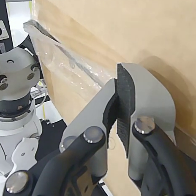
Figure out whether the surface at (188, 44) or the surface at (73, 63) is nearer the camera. the surface at (188, 44)
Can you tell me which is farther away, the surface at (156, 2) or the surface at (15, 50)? the surface at (15, 50)
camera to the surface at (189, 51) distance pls 9.3 centimetres
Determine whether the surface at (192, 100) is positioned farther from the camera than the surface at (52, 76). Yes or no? no
